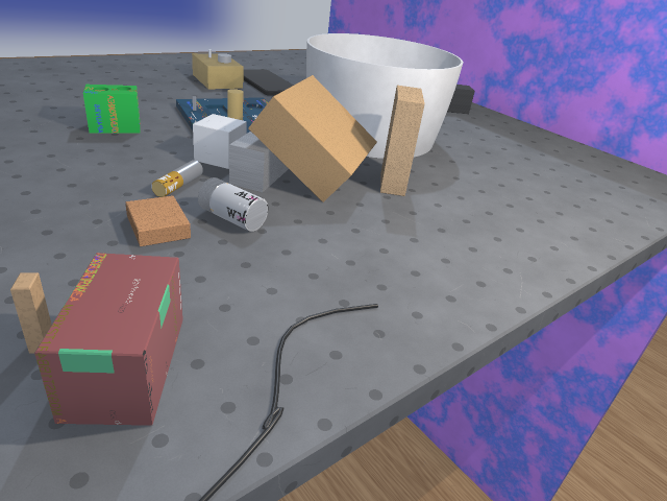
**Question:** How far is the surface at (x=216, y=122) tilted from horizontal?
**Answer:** 0°

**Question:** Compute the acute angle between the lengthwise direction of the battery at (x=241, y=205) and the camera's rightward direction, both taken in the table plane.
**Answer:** 34°

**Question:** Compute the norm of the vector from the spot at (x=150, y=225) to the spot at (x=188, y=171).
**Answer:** 11.8 cm

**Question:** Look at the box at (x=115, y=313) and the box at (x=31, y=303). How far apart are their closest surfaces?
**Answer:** 2.5 cm

